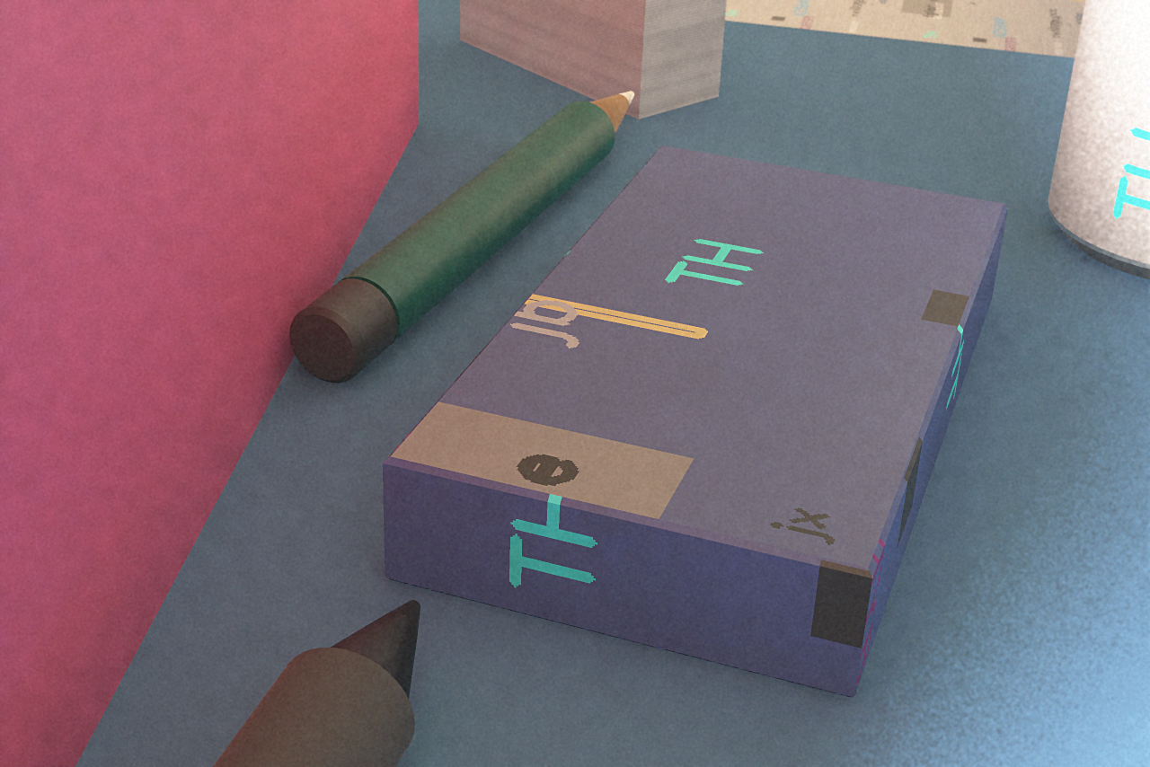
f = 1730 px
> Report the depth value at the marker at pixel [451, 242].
Its depth is about 312 mm.
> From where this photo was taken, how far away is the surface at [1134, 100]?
It's about 322 mm away.
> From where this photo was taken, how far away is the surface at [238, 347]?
263 mm, roughly.
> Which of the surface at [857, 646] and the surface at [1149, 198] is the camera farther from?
The surface at [1149, 198] is deeper.
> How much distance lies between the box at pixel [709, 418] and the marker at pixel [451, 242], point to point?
It's about 85 mm.
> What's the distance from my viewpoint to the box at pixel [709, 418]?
245 mm, roughly.
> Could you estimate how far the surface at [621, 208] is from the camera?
The surface at [621, 208] sits about 307 mm away.
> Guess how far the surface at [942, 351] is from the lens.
Approximately 265 mm.
